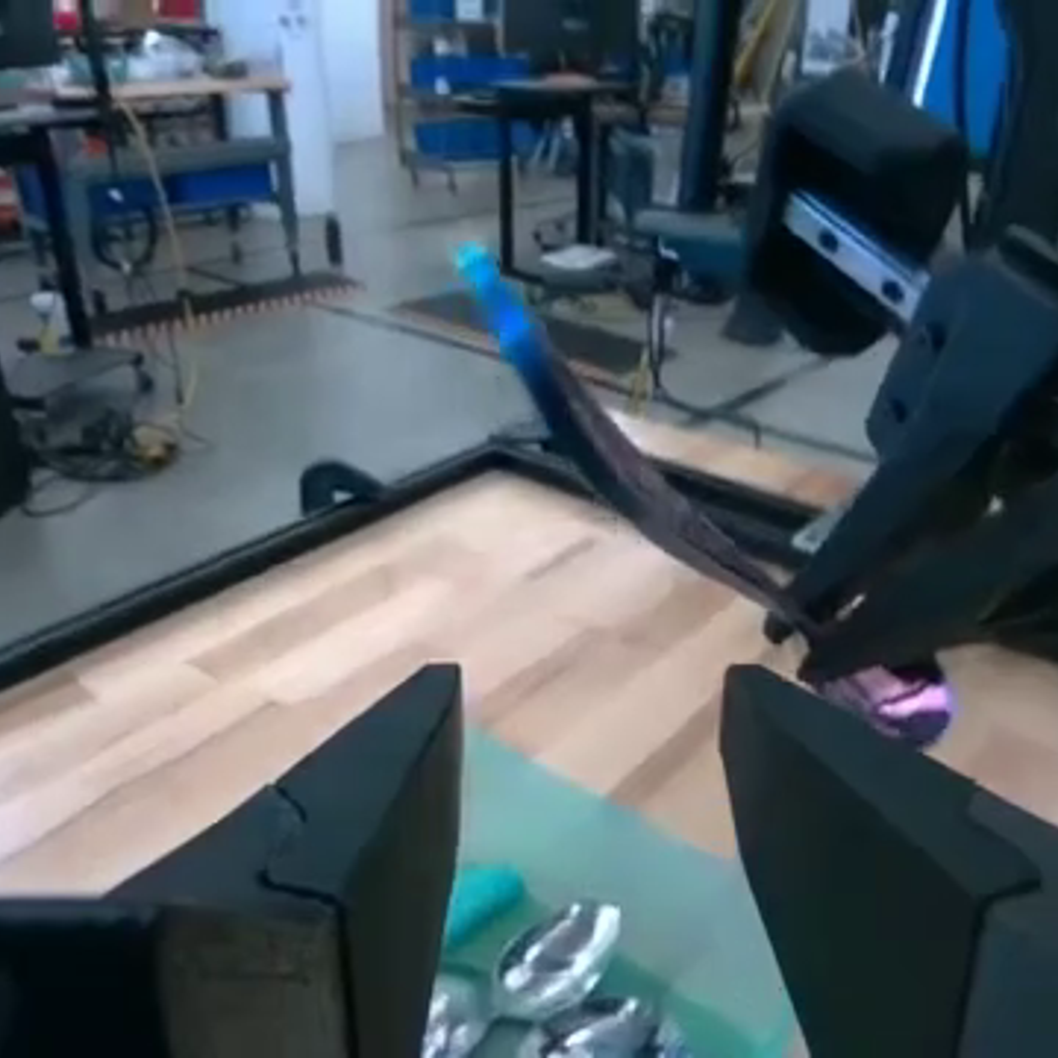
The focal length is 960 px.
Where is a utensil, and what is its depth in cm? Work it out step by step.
Pixel: (548, 971)
Edges: (496, 999), (622, 925)
Span in the image = √((622 − 496)² + (999 − 925)²) = 146 px
Real span ≈ 5.8 cm
Depth = focal length × real span / span in the image = 960 × 5.8 / 146 = 38.1 cm
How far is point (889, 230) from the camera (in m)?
0.209
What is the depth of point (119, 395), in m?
3.423
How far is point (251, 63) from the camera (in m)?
4.789
